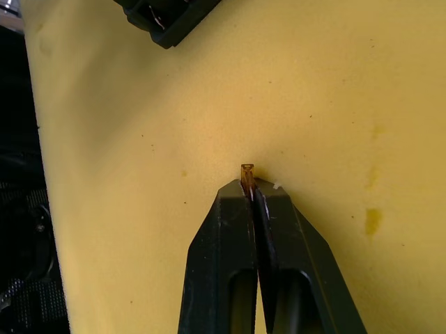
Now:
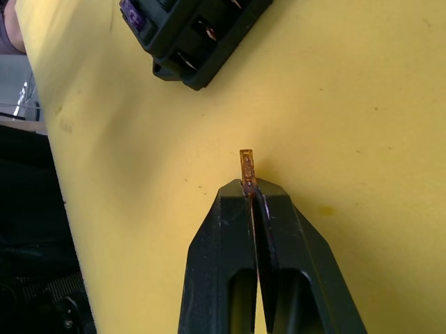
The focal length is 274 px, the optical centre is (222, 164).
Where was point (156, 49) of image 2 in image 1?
[124, 0]
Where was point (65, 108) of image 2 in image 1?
[45, 28]
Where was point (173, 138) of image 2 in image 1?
[140, 91]
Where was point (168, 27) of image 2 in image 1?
out of view
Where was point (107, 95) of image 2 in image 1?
[87, 26]
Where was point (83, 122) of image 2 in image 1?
[61, 48]
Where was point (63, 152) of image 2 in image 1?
[41, 75]
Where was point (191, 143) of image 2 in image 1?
[155, 101]
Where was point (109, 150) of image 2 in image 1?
[82, 86]
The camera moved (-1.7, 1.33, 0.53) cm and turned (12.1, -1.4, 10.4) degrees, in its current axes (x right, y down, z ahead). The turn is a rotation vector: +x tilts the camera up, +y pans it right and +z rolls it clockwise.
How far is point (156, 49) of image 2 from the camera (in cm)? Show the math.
Same point in image 1: (124, 0)
Lens distortion: small
Without the rotation = (124, 0) rotated by (-12.1, 1.4, -10.4) degrees = (119, 89)
Disparity in y = 89 - 49 = 40 px
Pixels from centre = 89 - 164 = -75 px
Depth = (focal length * move down - pixels from centre * move ahead) / disparity = (274 * 1.33 - (-75) * 0.53) / 40 = (364.42 - (-39.75)) / 40 = 404.17 / 40 = 10.1 cm
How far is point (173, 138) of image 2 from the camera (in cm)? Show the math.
Same point in image 1: (140, 91)
Lens distortion: small
Without the rotation = (140, 91) rotated by (-12.1, 1.4, -10.4) degrees = (143, 165)
Disparity in x = 143 - 173 = -30 px
Pixels from centre = 143 - 222 = -79 px
Depth = (focal length * move right - pixels from centre * move ahead) / disparity = (274 * (-1.7) - (-79) * 0.53) / (-30) = (-465.8 - (-41.87)) / (-30) = -423.93 / (-30) = 14.1 cm
